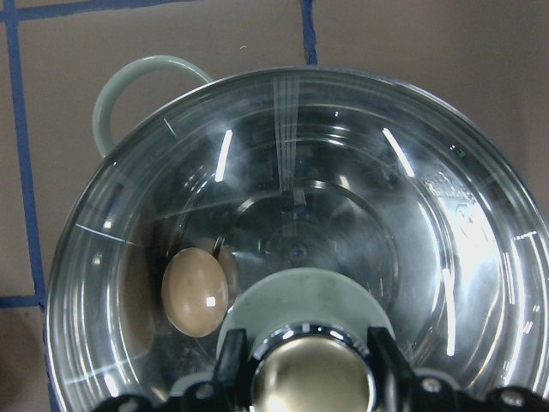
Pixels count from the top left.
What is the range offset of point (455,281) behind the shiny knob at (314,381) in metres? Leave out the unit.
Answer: 0.123
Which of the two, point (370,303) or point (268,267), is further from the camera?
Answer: point (268,267)
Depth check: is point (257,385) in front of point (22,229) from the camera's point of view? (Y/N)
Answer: Y
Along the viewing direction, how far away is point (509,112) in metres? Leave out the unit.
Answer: 0.311
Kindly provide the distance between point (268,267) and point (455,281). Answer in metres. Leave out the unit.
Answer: 0.123
